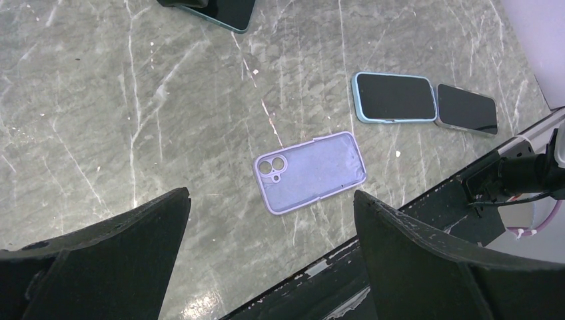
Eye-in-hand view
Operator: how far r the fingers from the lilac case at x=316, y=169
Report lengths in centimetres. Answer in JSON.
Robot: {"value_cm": 23.9}
